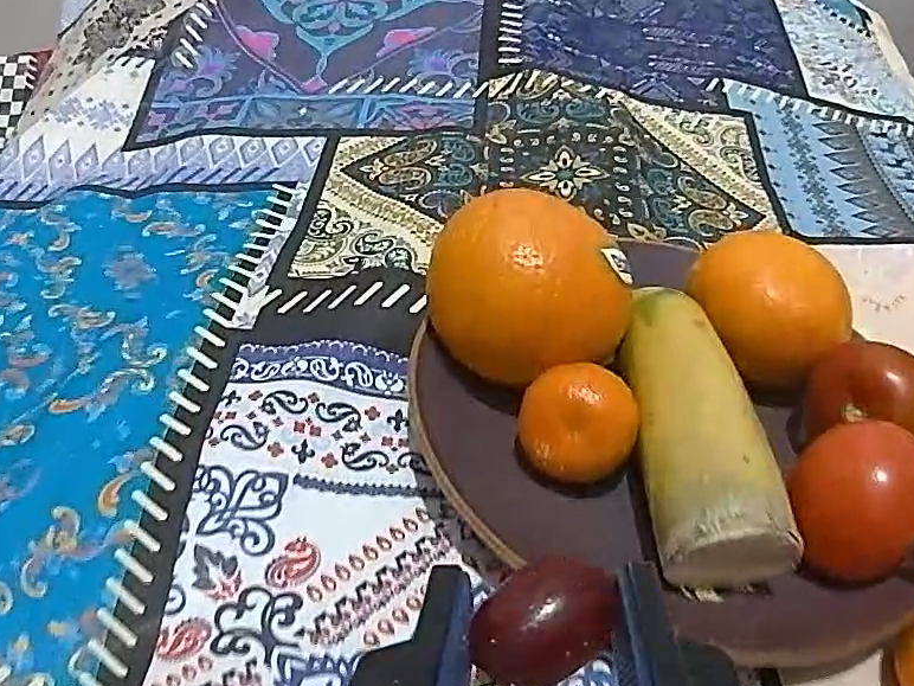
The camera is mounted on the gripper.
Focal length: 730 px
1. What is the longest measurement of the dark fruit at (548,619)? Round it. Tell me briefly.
I'd say 1 inch.
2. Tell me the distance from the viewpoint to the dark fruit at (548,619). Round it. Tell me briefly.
Around 4 inches.
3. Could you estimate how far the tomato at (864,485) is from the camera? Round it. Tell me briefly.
The camera is 7 inches from the tomato at (864,485).
